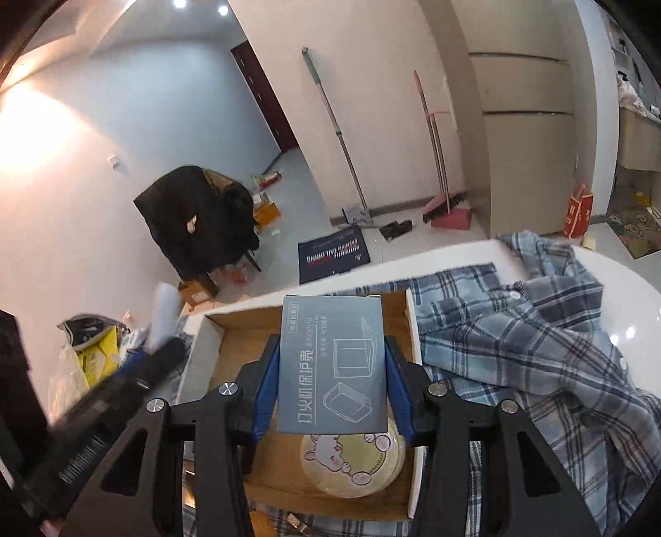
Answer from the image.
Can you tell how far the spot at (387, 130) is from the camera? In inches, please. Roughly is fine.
Roughly 49 in from the viewpoint.

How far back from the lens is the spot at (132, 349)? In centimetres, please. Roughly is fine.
33 cm.

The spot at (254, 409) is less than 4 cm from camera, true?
no

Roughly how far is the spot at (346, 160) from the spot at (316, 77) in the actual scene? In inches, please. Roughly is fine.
approx 21 in

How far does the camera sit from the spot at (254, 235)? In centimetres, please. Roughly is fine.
Its depth is about 153 cm.

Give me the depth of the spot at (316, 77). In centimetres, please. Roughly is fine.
Roughly 105 cm from the viewpoint.

